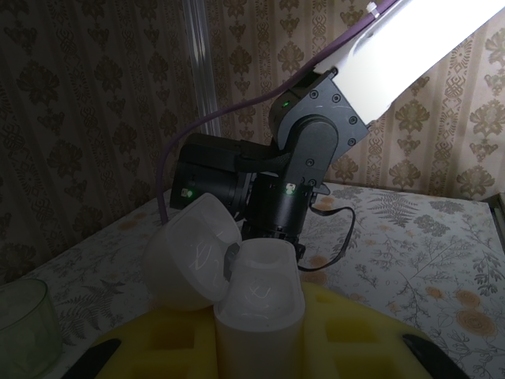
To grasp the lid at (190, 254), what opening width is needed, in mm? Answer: about 21 mm
